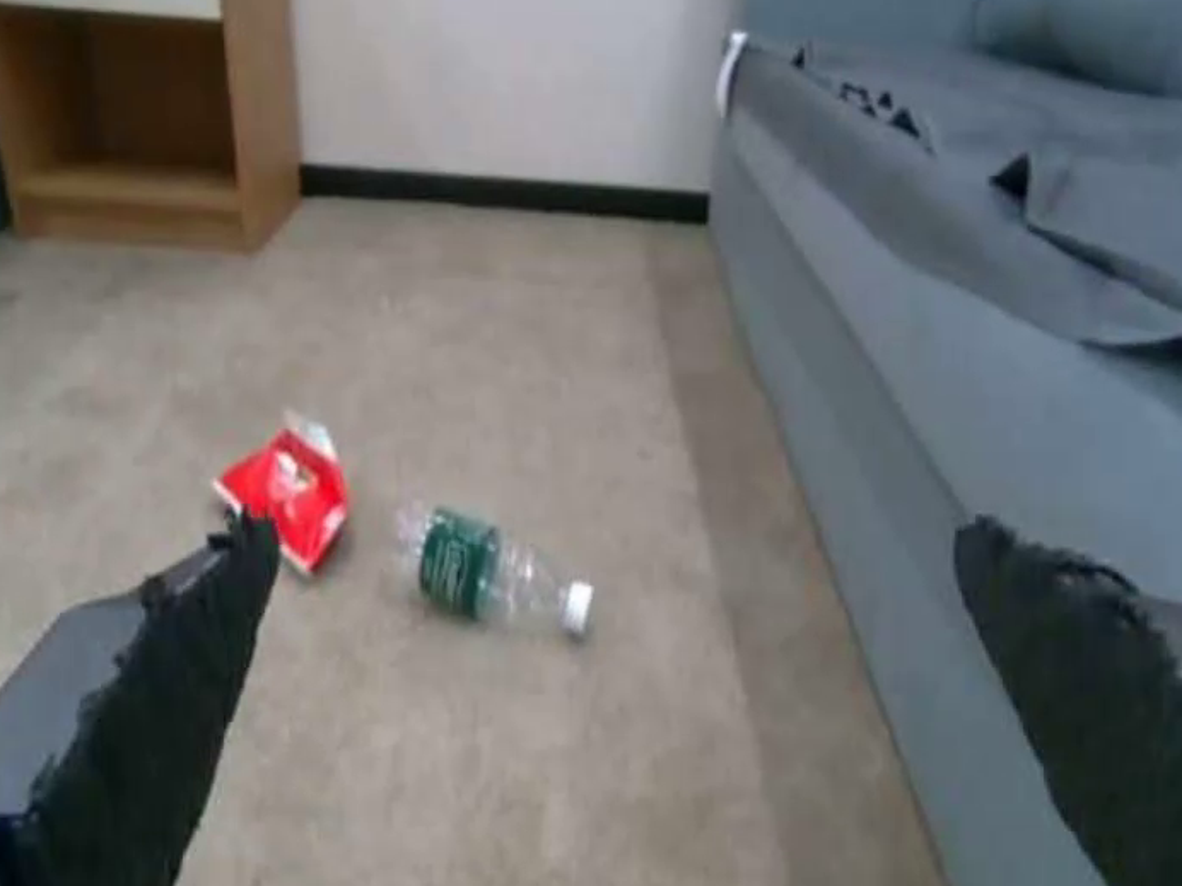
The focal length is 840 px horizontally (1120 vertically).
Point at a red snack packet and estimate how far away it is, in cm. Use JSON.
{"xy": [287, 482], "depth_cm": 78.9}
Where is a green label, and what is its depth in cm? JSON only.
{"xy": [458, 555], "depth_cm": 70.2}
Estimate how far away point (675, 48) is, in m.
1.548
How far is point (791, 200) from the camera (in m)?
0.930
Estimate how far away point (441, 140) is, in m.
1.612
